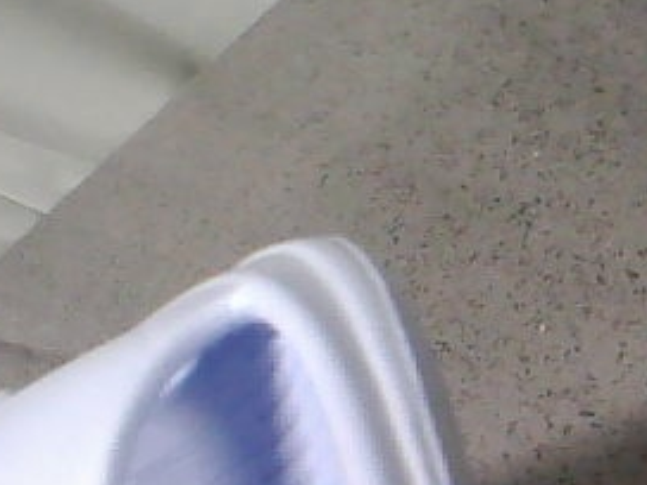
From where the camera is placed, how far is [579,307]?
1.337 ft

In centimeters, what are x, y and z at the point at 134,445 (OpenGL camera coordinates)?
(-2.3, -2.5, -14.3)

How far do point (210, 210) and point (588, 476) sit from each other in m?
0.364

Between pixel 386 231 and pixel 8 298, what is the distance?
1.605 feet

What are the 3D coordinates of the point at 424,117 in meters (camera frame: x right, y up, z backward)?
(0.047, 0.058, -0.538)

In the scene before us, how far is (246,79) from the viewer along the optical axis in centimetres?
71.8

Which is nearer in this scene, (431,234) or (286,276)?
(286,276)

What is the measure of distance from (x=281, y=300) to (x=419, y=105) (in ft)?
1.414

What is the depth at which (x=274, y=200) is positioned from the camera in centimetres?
62.9

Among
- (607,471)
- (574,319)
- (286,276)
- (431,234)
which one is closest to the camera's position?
(286,276)

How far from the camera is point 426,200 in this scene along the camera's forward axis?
511 millimetres

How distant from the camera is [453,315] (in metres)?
0.467

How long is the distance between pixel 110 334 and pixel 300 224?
7.89 inches

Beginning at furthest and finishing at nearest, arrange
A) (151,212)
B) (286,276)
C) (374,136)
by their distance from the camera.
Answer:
(151,212), (374,136), (286,276)

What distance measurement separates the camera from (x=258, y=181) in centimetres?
65.6

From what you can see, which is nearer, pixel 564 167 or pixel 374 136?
pixel 564 167

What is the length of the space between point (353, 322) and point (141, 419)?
39 millimetres

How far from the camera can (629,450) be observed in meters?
0.365

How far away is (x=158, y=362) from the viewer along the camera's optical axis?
14.7cm

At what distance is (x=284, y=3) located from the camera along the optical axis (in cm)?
71.3

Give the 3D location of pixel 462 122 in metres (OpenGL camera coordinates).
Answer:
(0.061, 0.053, -0.511)

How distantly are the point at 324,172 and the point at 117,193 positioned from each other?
0.876 feet

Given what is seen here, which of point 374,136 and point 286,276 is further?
point 374,136
